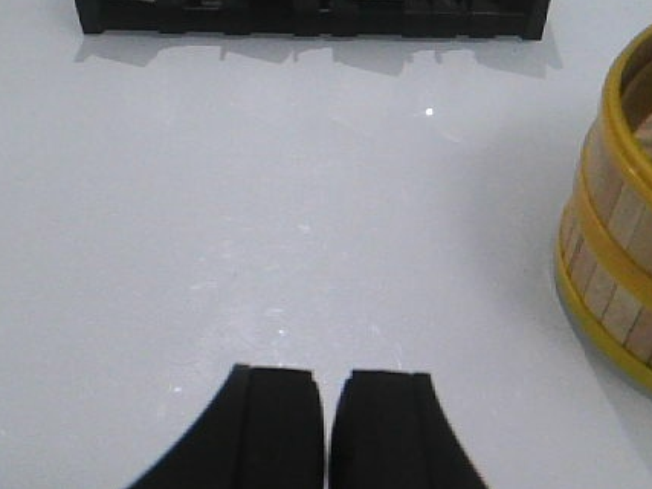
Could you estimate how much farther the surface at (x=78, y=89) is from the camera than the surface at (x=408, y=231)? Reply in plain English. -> 110 mm more distance.
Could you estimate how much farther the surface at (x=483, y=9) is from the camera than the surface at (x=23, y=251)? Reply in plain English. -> 158 mm more distance.
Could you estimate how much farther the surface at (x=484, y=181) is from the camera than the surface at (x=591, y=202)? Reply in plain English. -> 128 mm more distance.
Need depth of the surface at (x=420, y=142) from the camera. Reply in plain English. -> Approximately 562 mm.
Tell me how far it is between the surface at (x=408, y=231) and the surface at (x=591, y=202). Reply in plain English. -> Roughly 130 mm.
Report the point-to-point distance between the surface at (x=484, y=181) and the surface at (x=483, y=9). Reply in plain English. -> The distance is about 193 mm.
